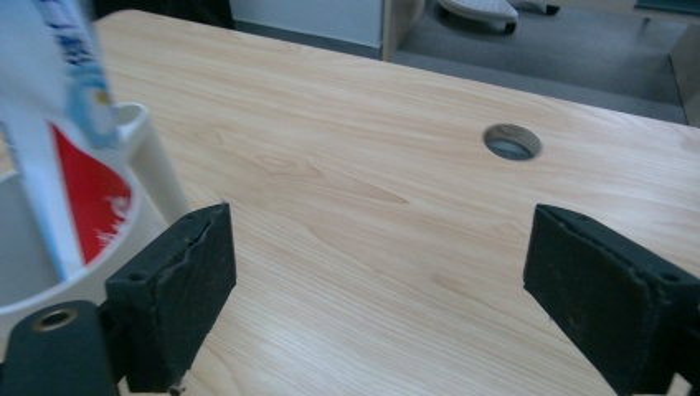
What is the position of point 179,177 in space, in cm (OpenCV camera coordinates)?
(-13.9, -1.7, 29.2)

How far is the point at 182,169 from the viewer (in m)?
0.298

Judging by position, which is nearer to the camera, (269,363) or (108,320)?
(108,320)

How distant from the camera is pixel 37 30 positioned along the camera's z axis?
0.110 meters

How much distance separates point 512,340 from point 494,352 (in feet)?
0.044

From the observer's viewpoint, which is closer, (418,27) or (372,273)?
(372,273)

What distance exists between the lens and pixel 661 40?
64.69 inches

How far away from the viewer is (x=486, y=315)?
0.695 ft

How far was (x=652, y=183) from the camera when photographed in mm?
280

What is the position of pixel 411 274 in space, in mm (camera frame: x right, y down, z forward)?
(40, 49, 230)

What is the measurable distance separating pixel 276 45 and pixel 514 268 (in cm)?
36.4

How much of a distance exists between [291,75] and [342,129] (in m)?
0.110

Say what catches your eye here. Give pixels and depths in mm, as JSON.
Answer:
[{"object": "nearby toothpaste tube", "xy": [58, 91], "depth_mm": 118}]

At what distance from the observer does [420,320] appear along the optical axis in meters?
0.210

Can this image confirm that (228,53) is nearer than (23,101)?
No

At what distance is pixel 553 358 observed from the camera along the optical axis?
0.195m

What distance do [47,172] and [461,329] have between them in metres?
0.210

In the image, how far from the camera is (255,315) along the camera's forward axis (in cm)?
21.3
